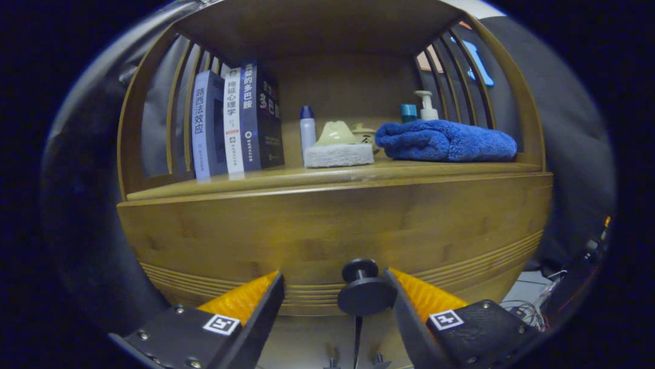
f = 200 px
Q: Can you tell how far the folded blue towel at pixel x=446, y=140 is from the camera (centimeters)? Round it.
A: 17
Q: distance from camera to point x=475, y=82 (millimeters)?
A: 252
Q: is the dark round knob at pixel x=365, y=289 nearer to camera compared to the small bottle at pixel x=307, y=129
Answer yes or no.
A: yes
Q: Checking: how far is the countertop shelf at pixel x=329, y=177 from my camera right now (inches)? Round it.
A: 5
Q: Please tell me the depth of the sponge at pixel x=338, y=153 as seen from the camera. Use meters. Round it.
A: 0.19
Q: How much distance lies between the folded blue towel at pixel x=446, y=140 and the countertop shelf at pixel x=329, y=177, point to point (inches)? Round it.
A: 5
